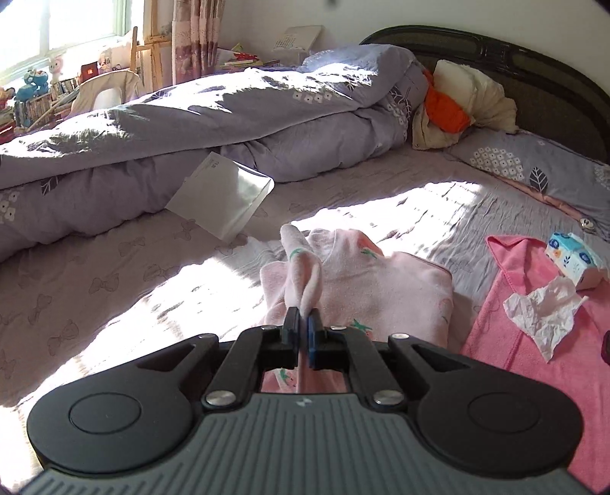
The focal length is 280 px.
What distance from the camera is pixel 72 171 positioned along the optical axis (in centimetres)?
33.0

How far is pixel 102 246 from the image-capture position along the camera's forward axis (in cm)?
36.4

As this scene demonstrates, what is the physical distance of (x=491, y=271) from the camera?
0.393 m

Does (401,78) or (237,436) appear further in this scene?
(401,78)

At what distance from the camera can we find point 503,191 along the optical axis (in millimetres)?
670

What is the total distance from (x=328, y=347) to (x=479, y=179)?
830mm

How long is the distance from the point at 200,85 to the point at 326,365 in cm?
70.7

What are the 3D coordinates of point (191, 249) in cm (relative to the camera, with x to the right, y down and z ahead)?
(-16.2, 0.5, 37.7)

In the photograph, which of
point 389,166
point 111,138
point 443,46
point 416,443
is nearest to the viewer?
point 416,443

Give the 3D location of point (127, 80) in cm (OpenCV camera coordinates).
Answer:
(-76.8, -70.9, 88.5)

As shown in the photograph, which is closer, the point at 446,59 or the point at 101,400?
the point at 101,400

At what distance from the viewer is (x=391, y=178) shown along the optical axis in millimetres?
647

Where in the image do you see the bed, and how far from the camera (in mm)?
(114,266), 334 mm

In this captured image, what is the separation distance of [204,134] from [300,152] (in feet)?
0.687

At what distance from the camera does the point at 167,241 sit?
0.389 metres

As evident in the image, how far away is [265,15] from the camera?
1.426m

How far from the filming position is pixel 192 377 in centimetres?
6.9

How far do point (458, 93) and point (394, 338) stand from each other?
41.90 inches
